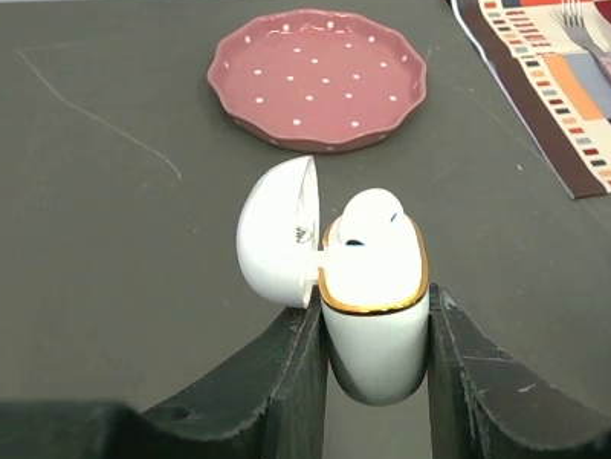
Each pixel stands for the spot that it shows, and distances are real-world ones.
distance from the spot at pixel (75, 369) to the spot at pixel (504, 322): 0.281 m
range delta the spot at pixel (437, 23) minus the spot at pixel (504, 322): 0.231 m
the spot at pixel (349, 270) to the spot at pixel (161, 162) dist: 0.404 m
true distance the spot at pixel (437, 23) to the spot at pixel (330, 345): 0.581 m
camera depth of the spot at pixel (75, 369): 0.387 m
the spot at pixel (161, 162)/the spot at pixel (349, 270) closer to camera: the spot at pixel (349, 270)
